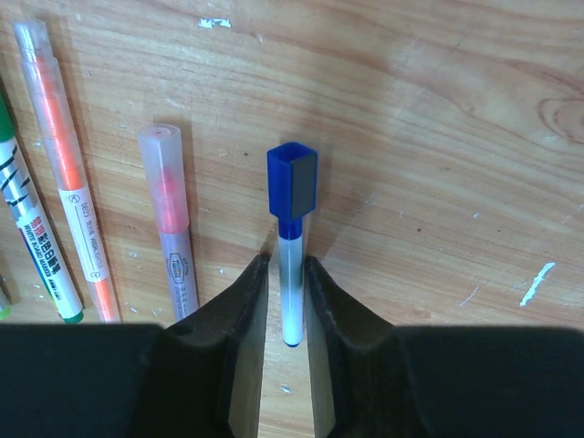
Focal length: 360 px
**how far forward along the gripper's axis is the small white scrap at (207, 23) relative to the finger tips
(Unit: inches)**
1.0 inches

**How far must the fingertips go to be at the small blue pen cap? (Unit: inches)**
2.2 inches

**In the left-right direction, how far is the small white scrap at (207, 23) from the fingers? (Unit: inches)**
0.7 inches left

